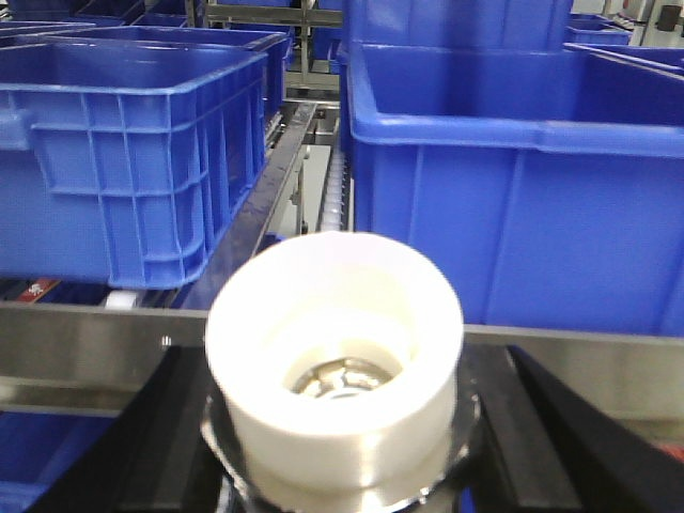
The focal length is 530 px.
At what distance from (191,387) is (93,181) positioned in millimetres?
360

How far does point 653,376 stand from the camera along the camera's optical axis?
1.396ft

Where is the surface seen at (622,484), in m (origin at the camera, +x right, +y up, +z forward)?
(0.036, -0.031, 0.068)

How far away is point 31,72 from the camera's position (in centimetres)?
72.1

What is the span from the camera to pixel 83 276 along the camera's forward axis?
0.449m

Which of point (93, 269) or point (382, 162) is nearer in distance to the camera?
point (382, 162)

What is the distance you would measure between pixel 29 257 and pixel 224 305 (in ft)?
1.329

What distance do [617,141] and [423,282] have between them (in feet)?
0.921

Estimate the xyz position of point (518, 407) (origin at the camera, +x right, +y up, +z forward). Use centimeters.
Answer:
(3.1, -2.8, 9.1)

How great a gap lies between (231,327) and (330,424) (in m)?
0.027

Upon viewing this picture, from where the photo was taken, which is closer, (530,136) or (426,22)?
(530,136)

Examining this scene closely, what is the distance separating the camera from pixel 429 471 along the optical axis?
3.37 inches

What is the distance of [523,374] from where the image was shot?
9.9 centimetres

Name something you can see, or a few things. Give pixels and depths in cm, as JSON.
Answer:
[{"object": "white cup valve", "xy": [333, 322], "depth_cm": 10.8}, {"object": "shiny metal nut", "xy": [342, 378], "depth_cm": 10.0}]

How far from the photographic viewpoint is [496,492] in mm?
81

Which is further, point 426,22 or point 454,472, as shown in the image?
point 426,22

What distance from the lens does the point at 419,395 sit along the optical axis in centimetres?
8.1

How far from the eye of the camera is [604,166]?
1.096 feet
